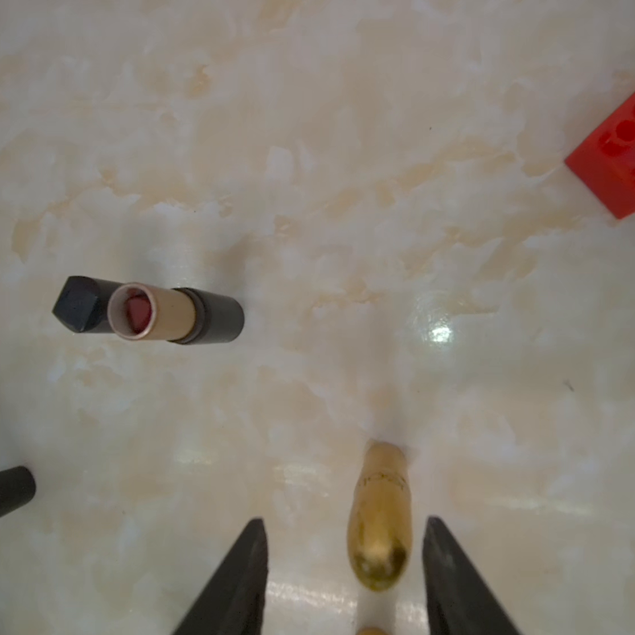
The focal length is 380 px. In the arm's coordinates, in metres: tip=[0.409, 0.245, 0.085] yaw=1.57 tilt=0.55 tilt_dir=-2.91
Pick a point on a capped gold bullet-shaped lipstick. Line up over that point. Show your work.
Capped gold bullet-shaped lipstick: pixel (380, 520)
Where the gripper would land: (349, 534)
Error right in the picture ≈ 0.008 m
Error up in the picture ≈ 0.002 m
Picture right, in the arm's axes = (cos(yaw), sin(yaw)) = (cos(1.57), sin(1.57)) = (0.001, 1.000)
Picture up, in the arm's axes = (-sin(yaw), cos(yaw)) = (-1.000, 0.001)
Move = error right × picture right + error up × picture up = 0.008 × (0.001, 1.000) + 0.002 × (-1.000, 0.001) = (-0.002, 0.008) m
Goal = tip + move = (0.409, 0.245) + (-0.002, 0.008) = (0.407, 0.253) m
Distance to move = √((-0.002)² + 0.008²) = 0.008 m
Lined up before moving (within 0.02 m)? 0.008 < 0.02, so yes
